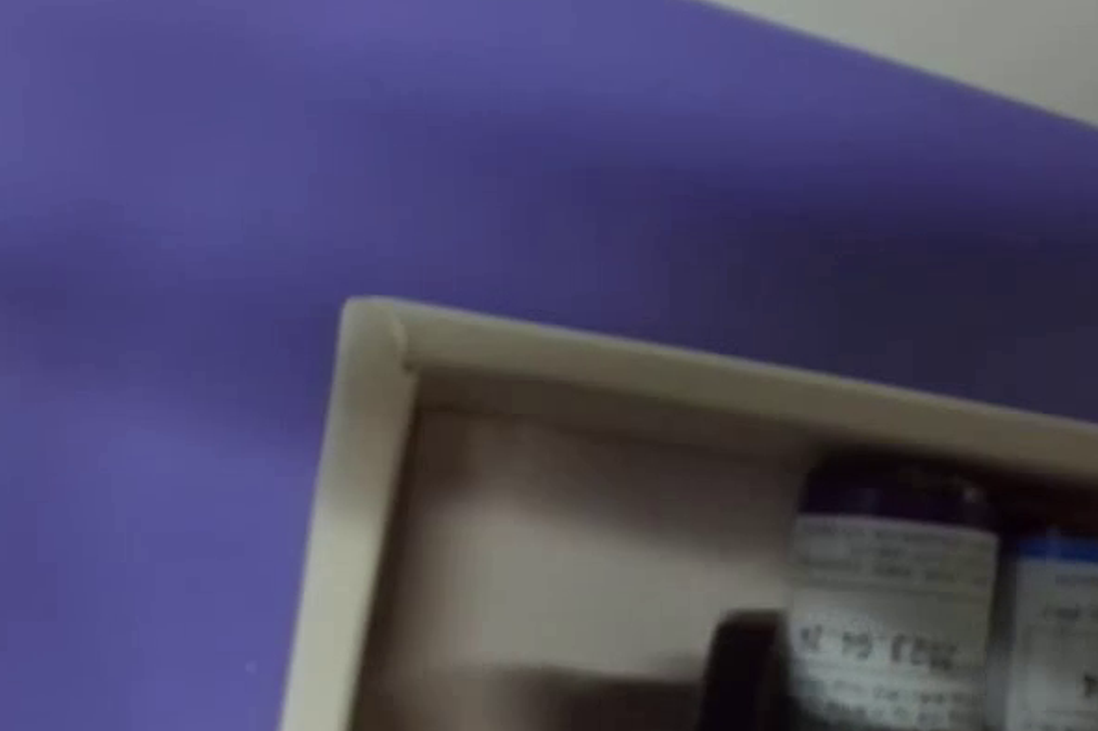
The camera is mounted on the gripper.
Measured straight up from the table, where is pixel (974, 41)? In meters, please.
0.000 metres
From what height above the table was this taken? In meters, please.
0.168 metres
